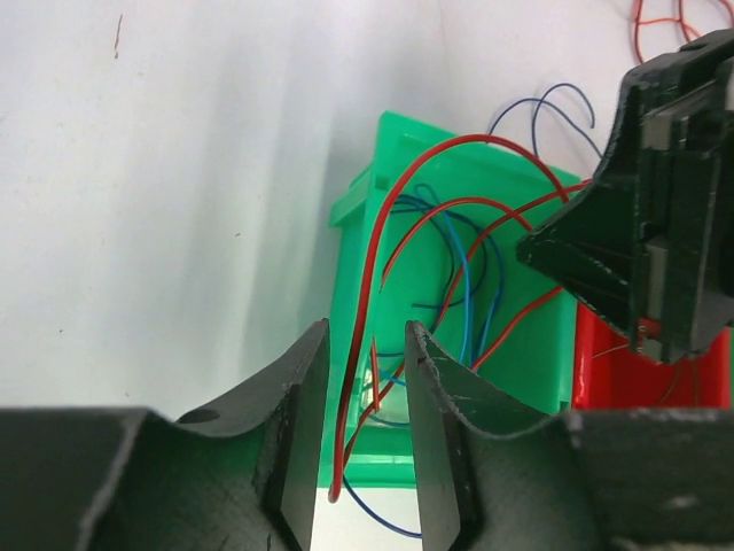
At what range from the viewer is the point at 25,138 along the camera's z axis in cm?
22.1

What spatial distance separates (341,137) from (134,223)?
0.130m

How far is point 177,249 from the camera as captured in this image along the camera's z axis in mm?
240

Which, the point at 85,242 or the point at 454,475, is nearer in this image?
the point at 454,475

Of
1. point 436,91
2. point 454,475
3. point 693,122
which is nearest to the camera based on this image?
point 454,475

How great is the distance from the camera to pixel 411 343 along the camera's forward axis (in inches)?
4.99

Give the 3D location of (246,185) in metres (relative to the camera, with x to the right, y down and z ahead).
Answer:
(-0.068, -0.052, 0.257)

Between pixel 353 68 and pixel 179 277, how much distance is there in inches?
6.72

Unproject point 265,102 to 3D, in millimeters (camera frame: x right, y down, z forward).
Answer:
(-59, -103, 266)

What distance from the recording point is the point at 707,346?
14.8 centimetres

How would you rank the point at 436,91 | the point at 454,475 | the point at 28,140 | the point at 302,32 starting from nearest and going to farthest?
1. the point at 454,475
2. the point at 28,140
3. the point at 302,32
4. the point at 436,91

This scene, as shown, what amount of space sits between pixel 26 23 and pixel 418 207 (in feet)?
0.735

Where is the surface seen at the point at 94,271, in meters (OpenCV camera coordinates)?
(-0.136, -0.002, 0.225)

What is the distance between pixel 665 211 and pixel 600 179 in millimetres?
33

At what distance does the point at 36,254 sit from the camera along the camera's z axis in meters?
0.217

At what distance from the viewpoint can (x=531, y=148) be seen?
1.089ft

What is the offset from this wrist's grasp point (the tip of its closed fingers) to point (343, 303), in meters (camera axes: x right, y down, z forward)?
(-0.010, -0.002, 0.099)

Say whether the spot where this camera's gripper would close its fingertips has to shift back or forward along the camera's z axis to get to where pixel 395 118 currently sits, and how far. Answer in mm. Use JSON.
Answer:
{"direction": "forward", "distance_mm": 58}

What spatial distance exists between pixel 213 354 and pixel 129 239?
74 millimetres

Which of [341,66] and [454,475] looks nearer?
[454,475]

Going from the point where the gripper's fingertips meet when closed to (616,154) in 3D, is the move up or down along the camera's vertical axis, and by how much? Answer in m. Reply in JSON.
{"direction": "up", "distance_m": 0.059}

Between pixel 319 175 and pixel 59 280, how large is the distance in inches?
5.82

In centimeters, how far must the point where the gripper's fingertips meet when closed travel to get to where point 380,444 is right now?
10.9

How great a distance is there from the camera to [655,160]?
12.8 cm

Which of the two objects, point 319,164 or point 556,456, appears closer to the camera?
point 556,456

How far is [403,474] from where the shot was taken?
0.222 meters

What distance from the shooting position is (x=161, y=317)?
0.764 ft
